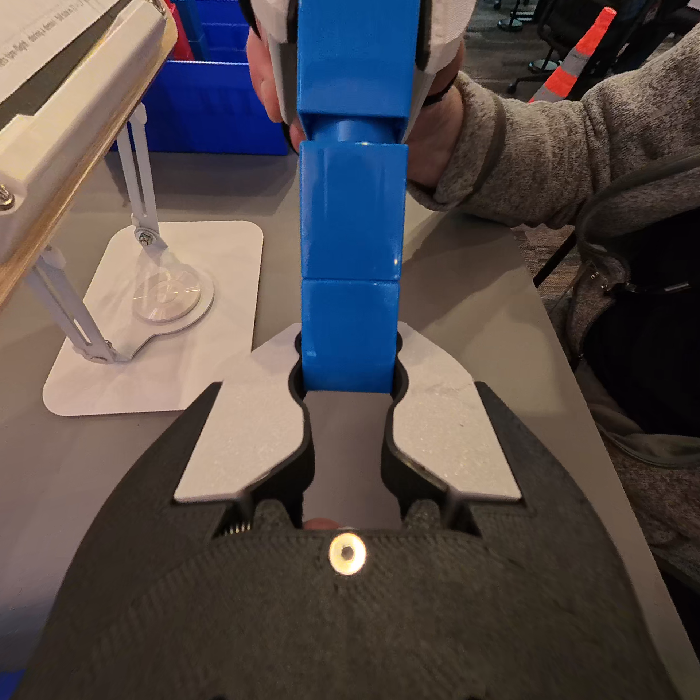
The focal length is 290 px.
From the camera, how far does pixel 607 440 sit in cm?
27.4

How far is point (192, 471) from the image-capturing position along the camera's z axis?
66 millimetres

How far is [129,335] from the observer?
267 mm

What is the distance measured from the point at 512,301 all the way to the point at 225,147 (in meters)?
0.423

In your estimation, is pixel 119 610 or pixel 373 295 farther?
pixel 373 295

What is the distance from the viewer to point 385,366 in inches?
3.90

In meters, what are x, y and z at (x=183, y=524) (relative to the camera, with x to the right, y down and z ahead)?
(-0.032, 0.034, 0.056)

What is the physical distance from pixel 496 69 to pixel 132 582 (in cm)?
367.0

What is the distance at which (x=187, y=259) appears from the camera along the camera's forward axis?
31.7 cm

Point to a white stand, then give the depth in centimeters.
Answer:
(57, 113), 11.8 centimeters

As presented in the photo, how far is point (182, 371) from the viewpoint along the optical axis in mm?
256

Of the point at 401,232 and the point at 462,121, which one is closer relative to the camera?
the point at 401,232

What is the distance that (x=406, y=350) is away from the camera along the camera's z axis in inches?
4.19

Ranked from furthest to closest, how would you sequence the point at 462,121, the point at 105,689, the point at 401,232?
the point at 462,121
the point at 401,232
the point at 105,689

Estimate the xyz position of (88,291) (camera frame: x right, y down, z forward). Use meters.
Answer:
(-0.262, -0.059, 0.294)

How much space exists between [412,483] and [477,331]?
0.250 meters

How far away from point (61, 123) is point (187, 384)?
181 millimetres

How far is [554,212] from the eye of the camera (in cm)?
33.1
